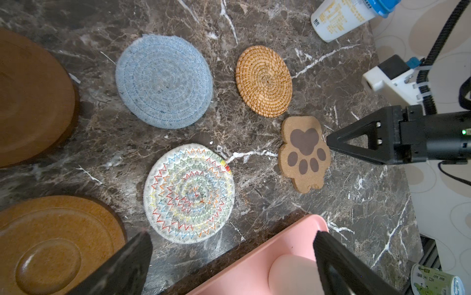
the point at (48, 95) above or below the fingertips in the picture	above
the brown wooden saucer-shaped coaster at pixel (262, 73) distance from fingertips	0.230m
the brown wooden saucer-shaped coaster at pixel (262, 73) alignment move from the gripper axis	0.046m right and 0.068m up
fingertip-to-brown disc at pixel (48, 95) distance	0.194m
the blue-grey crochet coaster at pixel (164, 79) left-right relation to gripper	left
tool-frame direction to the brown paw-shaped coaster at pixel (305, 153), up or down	down
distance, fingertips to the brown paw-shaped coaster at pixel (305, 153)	0.225m
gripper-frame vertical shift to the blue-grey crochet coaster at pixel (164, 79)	0.067m up
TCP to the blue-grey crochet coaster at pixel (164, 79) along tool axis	0.142m
